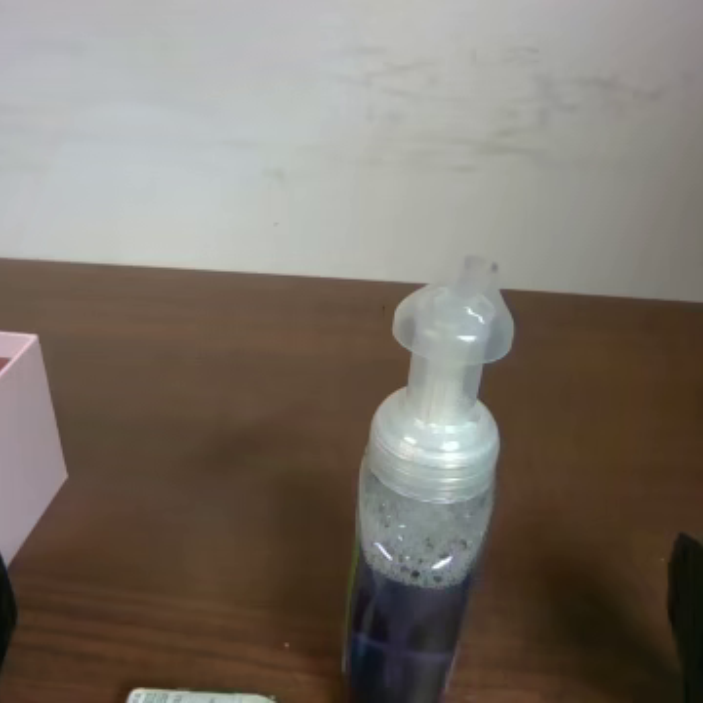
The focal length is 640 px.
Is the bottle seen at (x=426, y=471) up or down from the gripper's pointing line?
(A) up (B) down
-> (B)
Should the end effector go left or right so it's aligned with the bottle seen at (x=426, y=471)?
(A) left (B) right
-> (B)
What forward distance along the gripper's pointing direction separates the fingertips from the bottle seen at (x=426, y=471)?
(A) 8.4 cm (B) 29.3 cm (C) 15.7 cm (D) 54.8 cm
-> (A)
